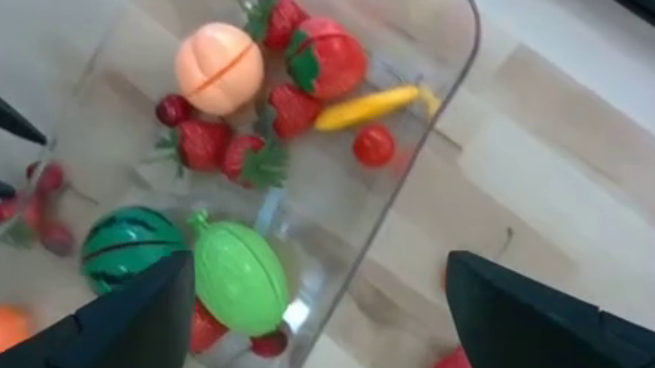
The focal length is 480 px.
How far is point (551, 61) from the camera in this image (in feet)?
1.019

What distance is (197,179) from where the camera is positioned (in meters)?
0.318

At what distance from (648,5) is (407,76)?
0.472 feet

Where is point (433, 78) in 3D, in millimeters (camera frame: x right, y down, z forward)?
(67, -67, 314)

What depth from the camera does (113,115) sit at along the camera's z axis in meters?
0.326

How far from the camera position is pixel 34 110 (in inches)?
13.00

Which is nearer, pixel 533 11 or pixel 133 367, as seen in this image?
pixel 133 367

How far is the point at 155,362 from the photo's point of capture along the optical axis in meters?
0.078

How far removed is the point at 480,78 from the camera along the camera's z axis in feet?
1.026

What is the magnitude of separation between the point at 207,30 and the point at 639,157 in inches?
10.50

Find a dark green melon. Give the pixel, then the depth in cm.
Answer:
(133,251), 25.6 cm

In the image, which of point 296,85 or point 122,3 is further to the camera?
point 122,3

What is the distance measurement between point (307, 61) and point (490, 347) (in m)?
0.215

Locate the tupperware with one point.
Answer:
[353, 198]

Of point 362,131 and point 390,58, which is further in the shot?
point 390,58

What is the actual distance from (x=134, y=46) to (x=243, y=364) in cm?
22.7

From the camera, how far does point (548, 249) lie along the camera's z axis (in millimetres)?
302

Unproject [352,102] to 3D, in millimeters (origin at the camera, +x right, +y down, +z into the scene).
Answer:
(15, -51, 306)

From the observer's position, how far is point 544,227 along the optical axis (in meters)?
0.303
